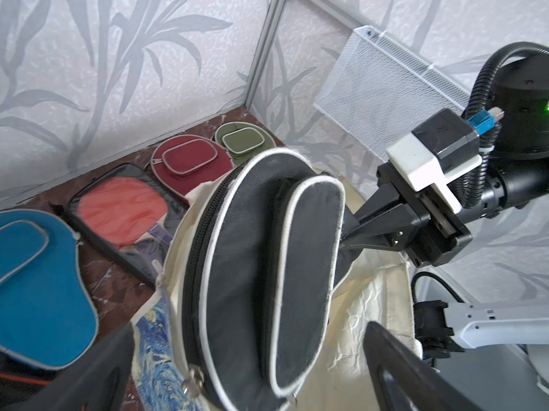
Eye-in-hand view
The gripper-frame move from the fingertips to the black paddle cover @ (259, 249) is 0.3 inches right, 0.0 inches up and 2.1 inches forward.
